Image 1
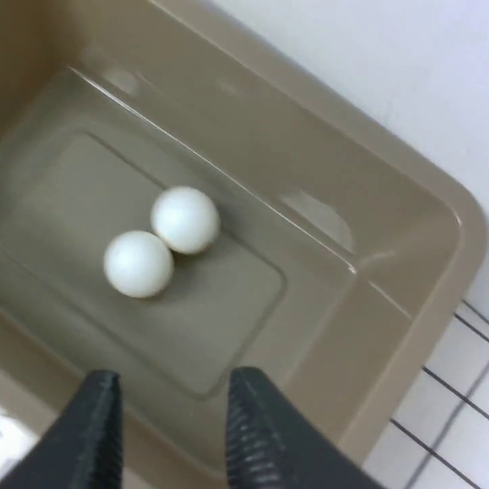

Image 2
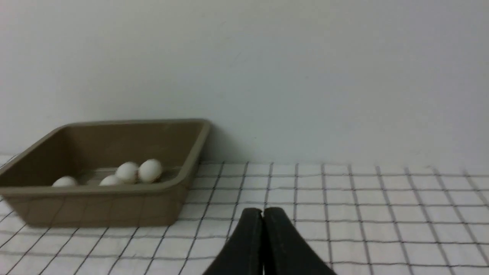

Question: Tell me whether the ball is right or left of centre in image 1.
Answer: left

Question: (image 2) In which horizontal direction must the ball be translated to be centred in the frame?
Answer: right

